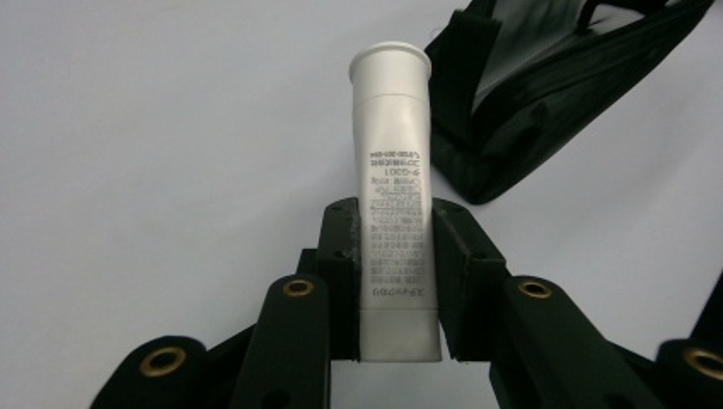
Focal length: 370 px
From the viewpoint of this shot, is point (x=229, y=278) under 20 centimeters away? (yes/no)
yes
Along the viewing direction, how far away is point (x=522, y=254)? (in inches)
about 7 inches
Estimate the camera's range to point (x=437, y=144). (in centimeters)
about 19 centimeters
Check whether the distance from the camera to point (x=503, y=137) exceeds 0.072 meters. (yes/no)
yes
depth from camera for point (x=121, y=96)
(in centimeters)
about 22 centimeters
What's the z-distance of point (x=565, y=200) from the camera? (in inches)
about 8 inches
